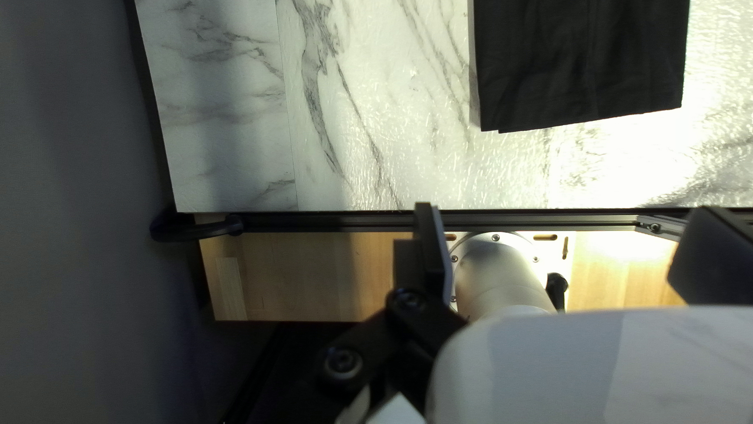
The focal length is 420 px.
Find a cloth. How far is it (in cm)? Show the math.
Pixel: (581, 58)
Opposite edges: (476, 66), (684, 66)
Size in the image = 684 − 476 = 208 px
Physical size ≈ 20.2 cm
Distance from the camera = focal length × physical size / size in the image = 420 × 20.2 / 208 = 40.8 cm
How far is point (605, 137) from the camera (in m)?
0.46
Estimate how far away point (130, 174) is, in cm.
48.2
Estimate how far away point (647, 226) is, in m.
0.47
